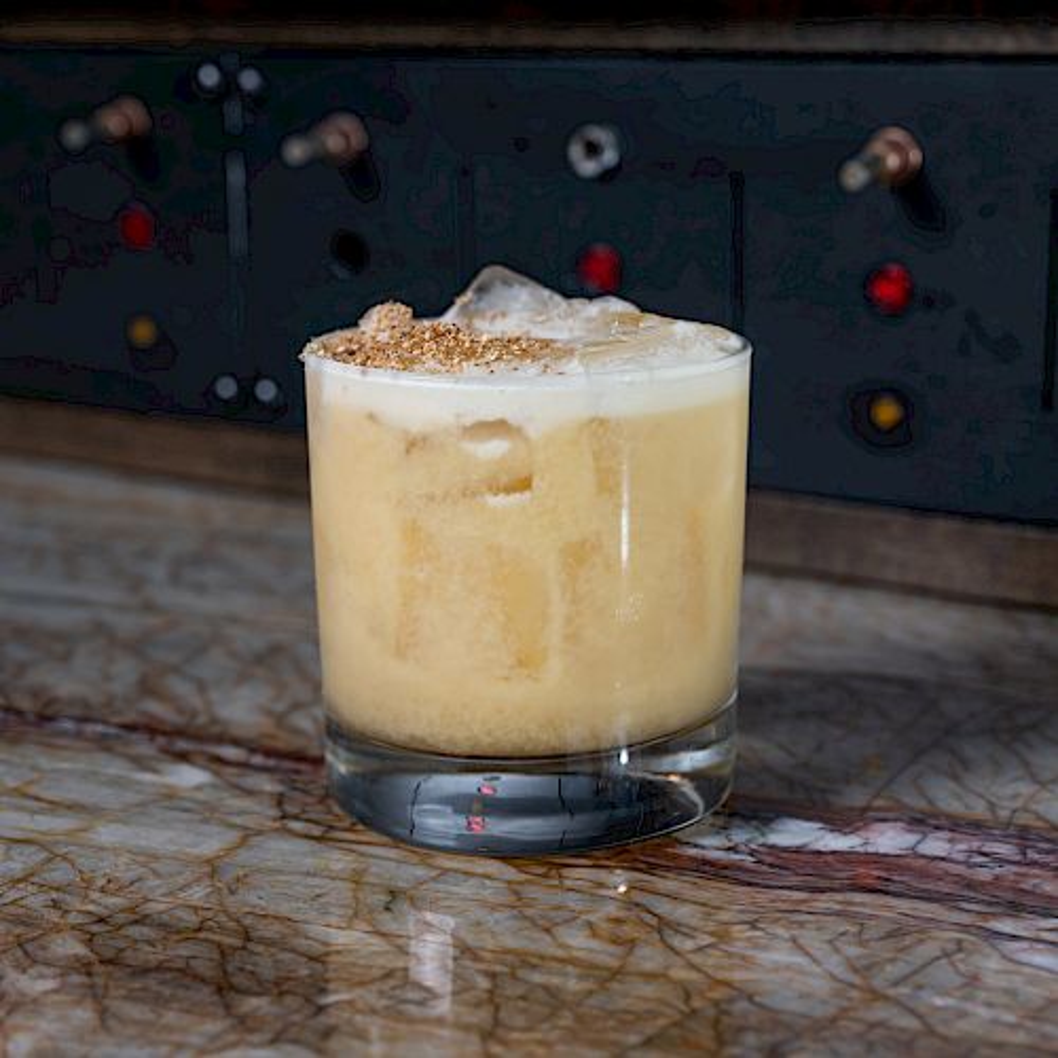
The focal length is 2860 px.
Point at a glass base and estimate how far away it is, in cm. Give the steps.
Pixel: (534, 790)
Edge pixels: (335, 798), (728, 786)
Span in pixels = √((728 − 335)² + (798 − 786)²) = 393 px
Real span ≈ 7.7 cm
Distance from the camera = focal length × real span / span in pixels = 2860 × 7.7 / 393 = 56.0 cm
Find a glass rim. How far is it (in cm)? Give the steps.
Pixel: (542, 377)
Edge pixels: (305, 369), (750, 356)
Span in pixels = √((750 − 305)² + (369 − 356)²) = 445 px
Real span ≈ 8.5 cm
Distance from the camera = focal length × real span / span in pixels = 2860 × 8.5 / 445 = 54.6 cm
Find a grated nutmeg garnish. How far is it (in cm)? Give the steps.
Pixel: (426, 345)
Edge pixels: (309, 341), (555, 352)
Span in pixels = √((555 − 309)² + (352 − 341)²) = 246 px
Real span ≈ 4.7 cm
Distance from the camera = focal length × real span / span in pixels = 2860 × 4.7 / 246 = 54.6 cm
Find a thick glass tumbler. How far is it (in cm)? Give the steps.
Pixel: (530, 595)
Edge pixels: (513, 853), (546, 375)
Span in pixels = √((546 − 513)² + (853 − 375)²) = 479 px
Real span ≈ 9.2 cm
Distance from the camera = focal length × real span / span in pixels = 2860 × 9.2 / 479 = 54.9 cm
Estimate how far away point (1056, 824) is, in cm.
58.2
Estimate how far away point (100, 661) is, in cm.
68.8
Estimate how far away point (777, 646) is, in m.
0.70
